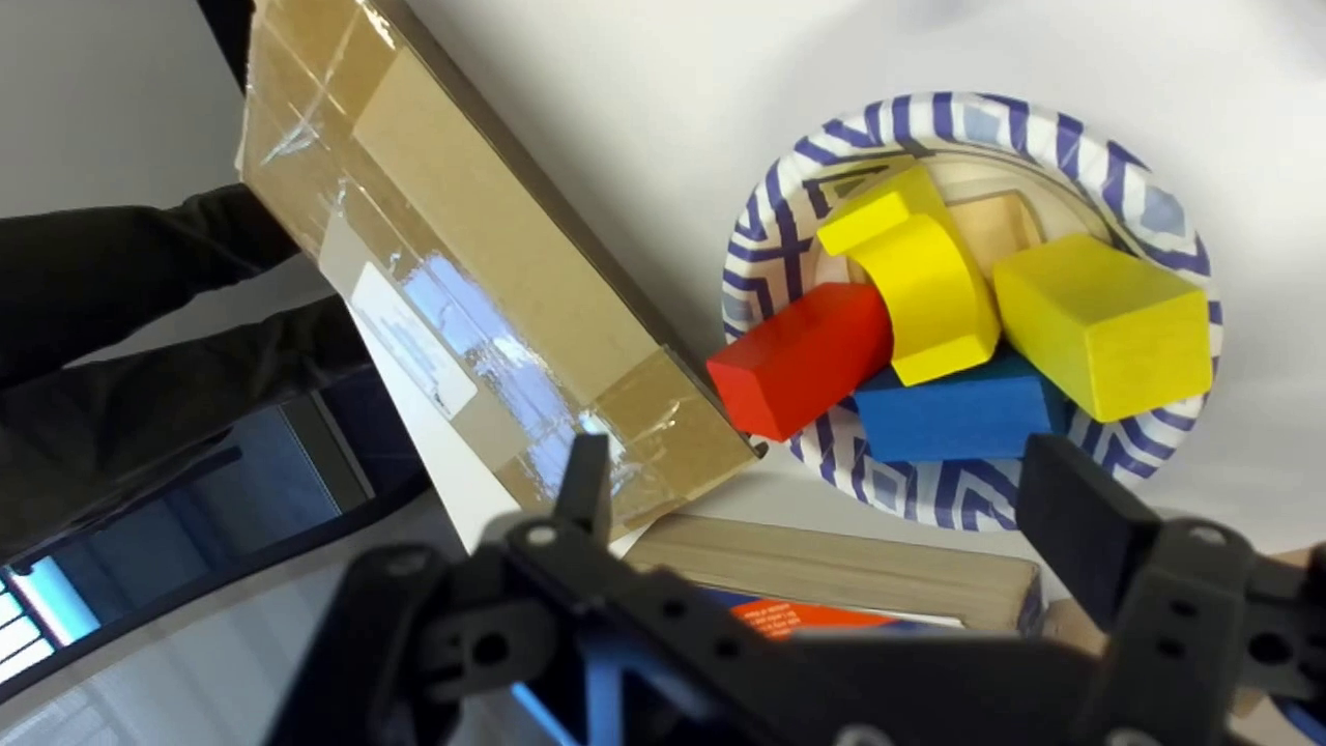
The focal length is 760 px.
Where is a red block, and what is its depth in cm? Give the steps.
Position in the image: (803, 356)
Opposite edges: (776, 313), (836, 404)
Apparent size = √((836 - 776)² + (404 - 313)²) = 109 px
Physical size ≈ 3.8 cm
Depth = focal length · physical size / apparent size = 760 · 3.8 / 109 = 26.5 cm
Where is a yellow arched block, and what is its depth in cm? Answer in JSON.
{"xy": [933, 290], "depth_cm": 23.6}
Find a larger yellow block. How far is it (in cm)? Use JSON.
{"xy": [1110, 321], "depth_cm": 18.7}
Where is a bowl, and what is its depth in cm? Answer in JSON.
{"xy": [892, 119], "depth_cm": 21.2}
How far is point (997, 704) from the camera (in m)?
0.085
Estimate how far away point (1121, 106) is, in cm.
21.9
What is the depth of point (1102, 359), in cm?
19.1
